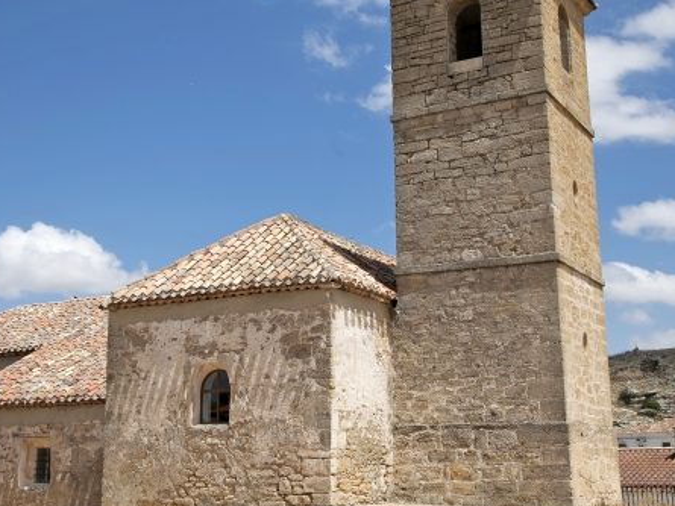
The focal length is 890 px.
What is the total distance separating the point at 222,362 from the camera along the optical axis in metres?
13.8

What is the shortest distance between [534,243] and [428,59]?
3.78 metres

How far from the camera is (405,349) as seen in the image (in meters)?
14.6

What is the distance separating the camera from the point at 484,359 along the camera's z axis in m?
14.0

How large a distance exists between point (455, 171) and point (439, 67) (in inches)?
75.3

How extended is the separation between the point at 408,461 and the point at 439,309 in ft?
7.98

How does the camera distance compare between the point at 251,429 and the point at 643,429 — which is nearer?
the point at 251,429

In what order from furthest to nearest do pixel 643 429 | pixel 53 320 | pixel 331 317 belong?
pixel 643 429
pixel 53 320
pixel 331 317

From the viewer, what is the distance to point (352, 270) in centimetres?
1453

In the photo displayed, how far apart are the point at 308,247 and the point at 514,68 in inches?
177

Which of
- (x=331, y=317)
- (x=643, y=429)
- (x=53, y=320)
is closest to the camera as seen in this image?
(x=331, y=317)

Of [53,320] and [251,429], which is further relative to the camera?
[53,320]

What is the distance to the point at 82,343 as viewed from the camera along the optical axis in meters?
19.2

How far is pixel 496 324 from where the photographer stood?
13972 millimetres

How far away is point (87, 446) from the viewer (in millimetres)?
15746

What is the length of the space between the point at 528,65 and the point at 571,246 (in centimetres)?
301

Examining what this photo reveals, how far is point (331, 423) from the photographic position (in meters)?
12.8

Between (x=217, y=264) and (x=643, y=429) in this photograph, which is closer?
(x=217, y=264)

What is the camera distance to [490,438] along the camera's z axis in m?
13.7

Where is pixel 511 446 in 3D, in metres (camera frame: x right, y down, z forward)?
(2.59, 2.88, 13.51)

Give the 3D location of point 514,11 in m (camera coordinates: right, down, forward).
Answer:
(2.95, -4.03, 14.81)

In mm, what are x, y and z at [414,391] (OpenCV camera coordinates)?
(1231, 2214, 14386)

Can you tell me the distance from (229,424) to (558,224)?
596 cm
